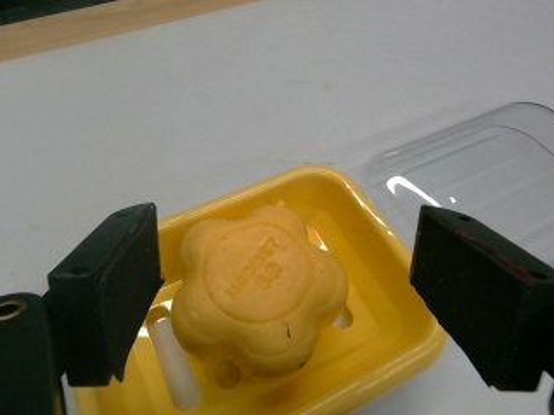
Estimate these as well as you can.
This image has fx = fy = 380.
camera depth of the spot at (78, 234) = 0.182 metres
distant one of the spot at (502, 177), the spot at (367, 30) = the spot at (367, 30)
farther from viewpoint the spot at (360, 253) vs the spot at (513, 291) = the spot at (360, 253)
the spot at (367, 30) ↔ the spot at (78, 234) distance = 0.259 metres
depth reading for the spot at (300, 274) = 0.131 metres
